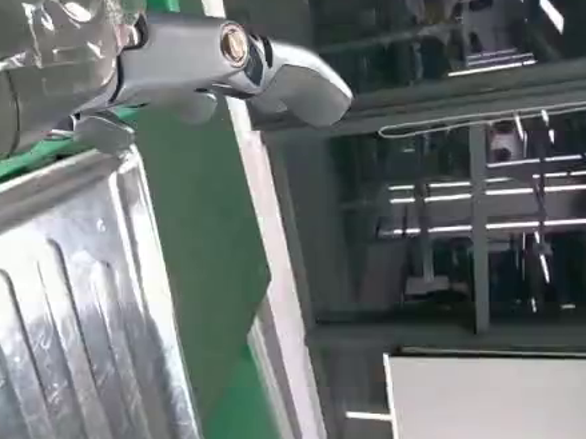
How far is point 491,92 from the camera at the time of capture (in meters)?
2.51

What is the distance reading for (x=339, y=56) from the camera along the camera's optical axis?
102.93 inches

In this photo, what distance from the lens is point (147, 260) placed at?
401 mm

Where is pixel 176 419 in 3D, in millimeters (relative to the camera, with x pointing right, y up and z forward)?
(-88, -152, 415)

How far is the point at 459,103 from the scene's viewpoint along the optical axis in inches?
99.67

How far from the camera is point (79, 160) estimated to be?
0.33 m

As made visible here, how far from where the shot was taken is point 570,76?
242.7 centimetres

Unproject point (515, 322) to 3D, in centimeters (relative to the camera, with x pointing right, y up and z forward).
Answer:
(111.0, -52.9, 306.4)

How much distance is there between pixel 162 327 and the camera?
0.41 metres

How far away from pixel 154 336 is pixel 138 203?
99mm

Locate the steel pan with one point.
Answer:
(12, 394)

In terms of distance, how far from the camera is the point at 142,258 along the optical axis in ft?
1.31
